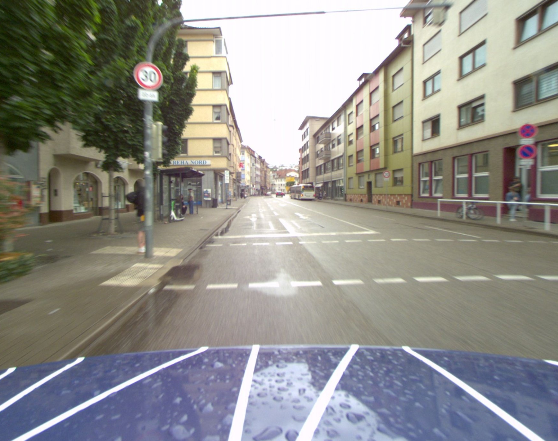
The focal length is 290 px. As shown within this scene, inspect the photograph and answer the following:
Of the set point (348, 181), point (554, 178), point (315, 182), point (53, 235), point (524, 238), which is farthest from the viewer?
point (315, 182)

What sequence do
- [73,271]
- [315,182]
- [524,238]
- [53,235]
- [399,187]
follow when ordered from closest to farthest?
[73,271] < [53,235] < [524,238] < [399,187] < [315,182]

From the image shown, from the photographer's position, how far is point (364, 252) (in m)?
8.00

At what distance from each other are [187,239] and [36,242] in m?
4.49

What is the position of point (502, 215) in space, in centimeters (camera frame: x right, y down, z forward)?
(983, -30, 1384)

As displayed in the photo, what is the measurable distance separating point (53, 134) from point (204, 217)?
12211 mm

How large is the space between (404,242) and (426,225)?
6033mm

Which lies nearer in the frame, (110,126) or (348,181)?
(110,126)

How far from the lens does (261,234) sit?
1134 cm

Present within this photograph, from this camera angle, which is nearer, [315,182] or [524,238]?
[524,238]

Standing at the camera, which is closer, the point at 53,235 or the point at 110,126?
the point at 110,126

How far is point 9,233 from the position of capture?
451 cm

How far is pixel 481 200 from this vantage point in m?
17.7

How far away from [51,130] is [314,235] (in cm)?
855

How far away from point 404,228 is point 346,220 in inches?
142

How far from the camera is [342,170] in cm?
4445

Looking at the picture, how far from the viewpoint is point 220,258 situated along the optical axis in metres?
7.61

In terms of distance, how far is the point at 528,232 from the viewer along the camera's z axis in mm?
12076

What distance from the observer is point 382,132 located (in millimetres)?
29454

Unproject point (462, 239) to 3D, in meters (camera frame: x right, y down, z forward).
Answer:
(6.11, 0.61, 10.45)

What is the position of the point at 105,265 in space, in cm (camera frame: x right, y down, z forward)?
(-393, 100, 638)

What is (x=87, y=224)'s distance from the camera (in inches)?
515

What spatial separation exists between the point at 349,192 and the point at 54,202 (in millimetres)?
35516
